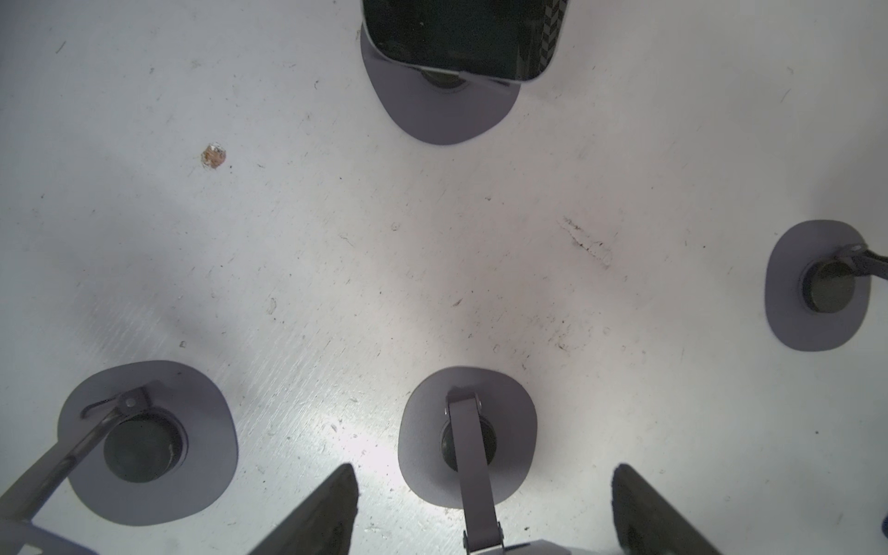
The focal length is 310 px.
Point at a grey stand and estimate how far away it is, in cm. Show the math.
Location: (442, 116)
Opposite edges: (368, 75), (497, 122)
Size in the image = √((497 - 368)² + (122 - 75)²) = 137 px
Physical size ≈ 7.3 cm
Depth = focal length · physical size / size in the image = 310 · 7.3 / 137 = 16.5 cm
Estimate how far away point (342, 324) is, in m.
0.174
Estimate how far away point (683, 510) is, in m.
0.211
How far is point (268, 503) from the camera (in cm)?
17.6
